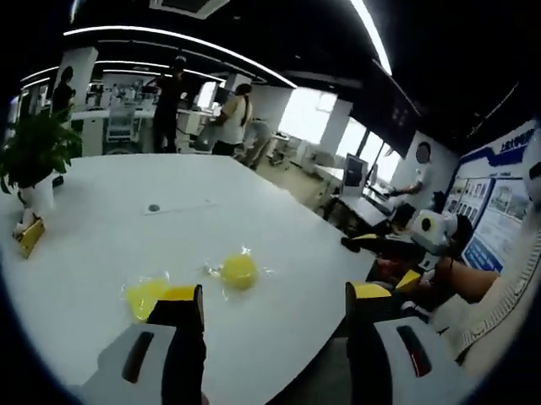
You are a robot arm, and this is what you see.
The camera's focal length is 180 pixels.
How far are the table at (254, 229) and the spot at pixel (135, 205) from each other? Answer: 423 millimeters
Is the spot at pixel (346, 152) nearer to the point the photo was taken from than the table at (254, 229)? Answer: no
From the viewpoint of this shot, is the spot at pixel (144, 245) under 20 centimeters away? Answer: no
